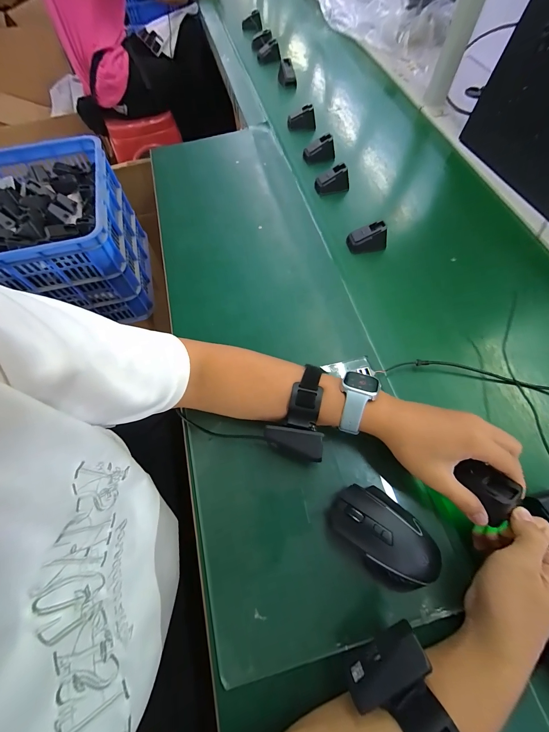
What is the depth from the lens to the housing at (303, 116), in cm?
66.8
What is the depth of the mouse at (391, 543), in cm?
30.2
